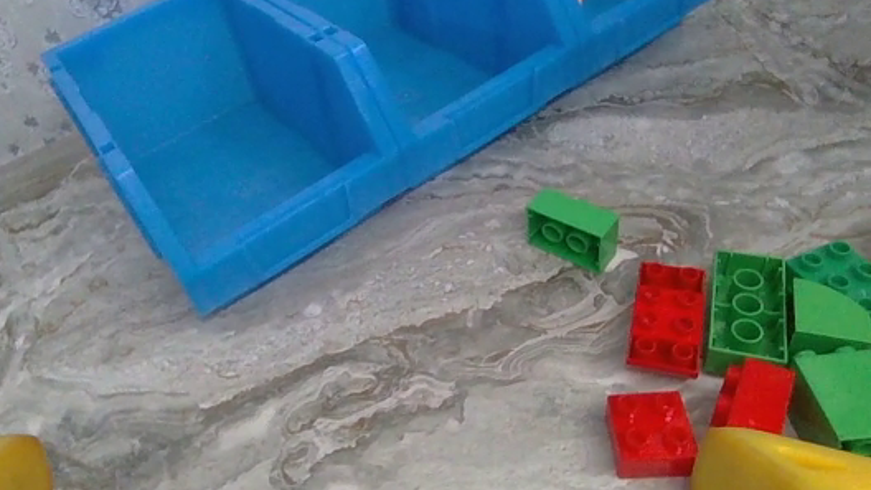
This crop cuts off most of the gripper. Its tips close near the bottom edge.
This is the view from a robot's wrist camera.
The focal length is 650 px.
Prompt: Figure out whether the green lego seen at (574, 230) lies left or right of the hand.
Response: right

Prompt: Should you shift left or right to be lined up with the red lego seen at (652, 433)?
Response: right

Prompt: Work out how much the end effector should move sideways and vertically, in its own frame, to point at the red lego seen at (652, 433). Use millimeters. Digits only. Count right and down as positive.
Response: 125, 130

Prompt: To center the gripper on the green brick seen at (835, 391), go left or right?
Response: right

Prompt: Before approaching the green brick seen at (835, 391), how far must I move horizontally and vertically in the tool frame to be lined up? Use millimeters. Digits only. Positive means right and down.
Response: 193, 103

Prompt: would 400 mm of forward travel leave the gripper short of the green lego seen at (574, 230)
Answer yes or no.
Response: no

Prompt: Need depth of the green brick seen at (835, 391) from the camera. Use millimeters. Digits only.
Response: 263

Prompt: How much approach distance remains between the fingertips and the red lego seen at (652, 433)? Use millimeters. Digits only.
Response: 147

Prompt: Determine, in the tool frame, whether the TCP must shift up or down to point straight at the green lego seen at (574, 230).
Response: down

